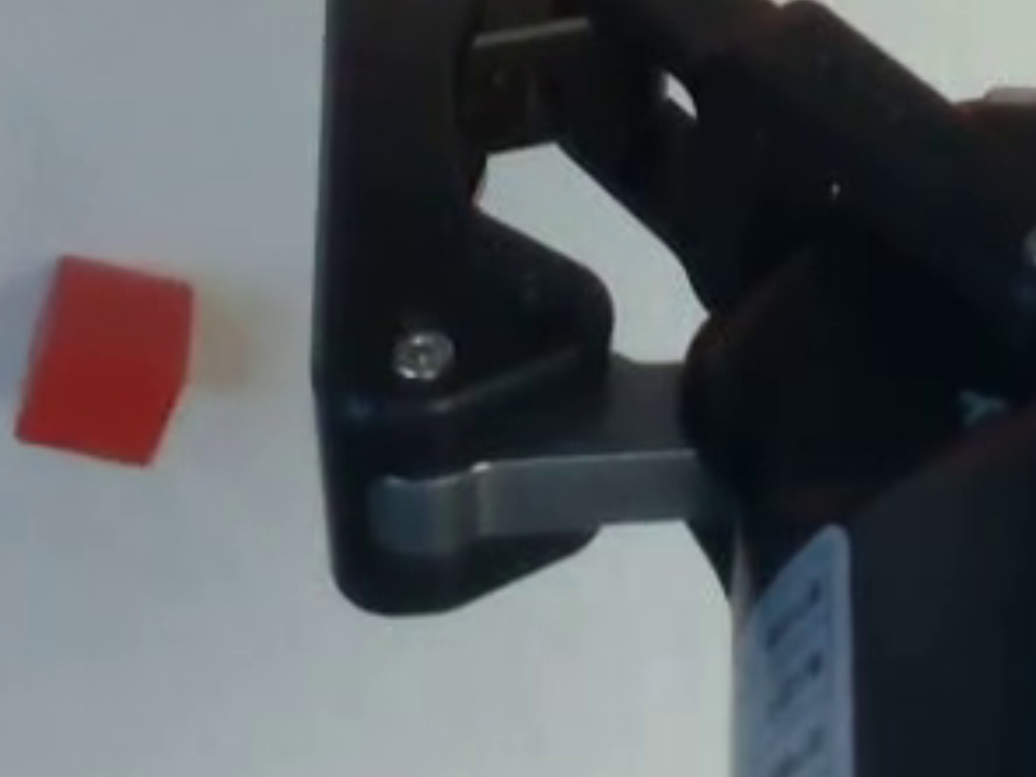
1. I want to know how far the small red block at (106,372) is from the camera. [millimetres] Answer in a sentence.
The distance from the camera to the small red block at (106,372) is 442 millimetres.
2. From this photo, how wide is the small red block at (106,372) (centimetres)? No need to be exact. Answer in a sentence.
Width-wise, the small red block at (106,372) comes in at 3 centimetres.
